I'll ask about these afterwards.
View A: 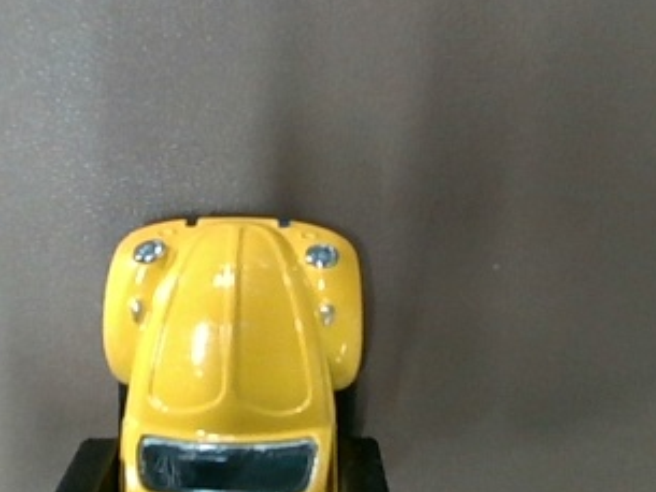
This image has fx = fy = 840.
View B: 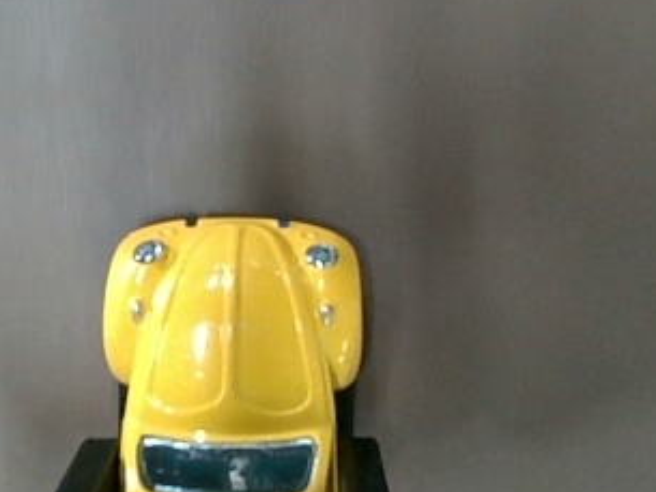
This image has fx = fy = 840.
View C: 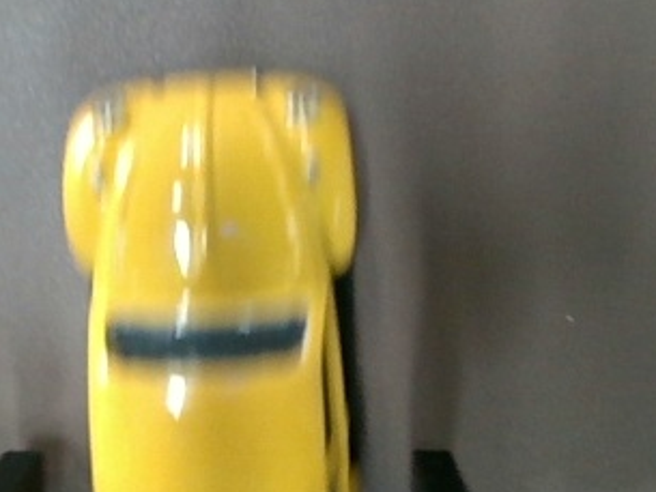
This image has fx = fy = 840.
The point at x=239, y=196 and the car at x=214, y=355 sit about 2.4cm from each other.
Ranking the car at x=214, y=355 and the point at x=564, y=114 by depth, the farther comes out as the point at x=564, y=114.
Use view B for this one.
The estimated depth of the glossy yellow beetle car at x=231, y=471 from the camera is 14.2cm.
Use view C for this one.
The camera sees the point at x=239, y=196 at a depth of 12.7cm.
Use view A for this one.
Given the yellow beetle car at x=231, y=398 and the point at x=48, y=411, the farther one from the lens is the point at x=48, y=411.
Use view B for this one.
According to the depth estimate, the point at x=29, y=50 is 15.6cm from the camera.
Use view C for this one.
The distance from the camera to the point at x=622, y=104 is 14.9cm.
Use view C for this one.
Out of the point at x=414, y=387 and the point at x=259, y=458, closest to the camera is the point at x=259, y=458.
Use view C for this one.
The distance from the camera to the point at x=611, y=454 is 16.1cm.
